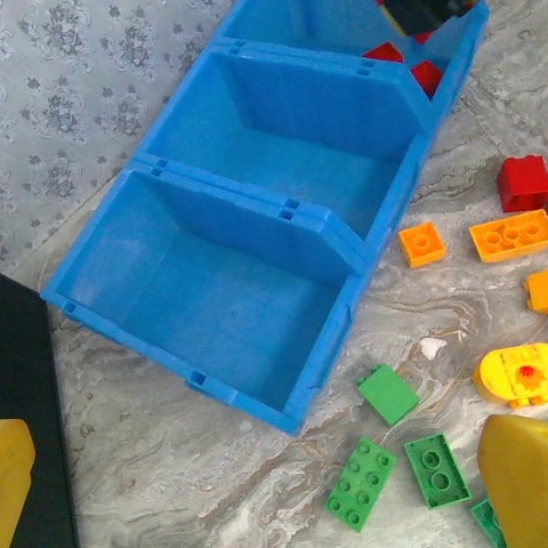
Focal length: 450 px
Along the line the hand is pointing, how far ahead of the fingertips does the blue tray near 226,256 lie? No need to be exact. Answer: 37 cm
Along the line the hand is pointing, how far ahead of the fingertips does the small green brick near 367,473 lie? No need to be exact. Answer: 18 cm
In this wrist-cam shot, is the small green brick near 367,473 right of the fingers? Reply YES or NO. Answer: YES
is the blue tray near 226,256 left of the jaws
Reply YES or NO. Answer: YES
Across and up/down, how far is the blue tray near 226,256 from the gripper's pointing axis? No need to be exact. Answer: left by 3 cm and down by 12 cm
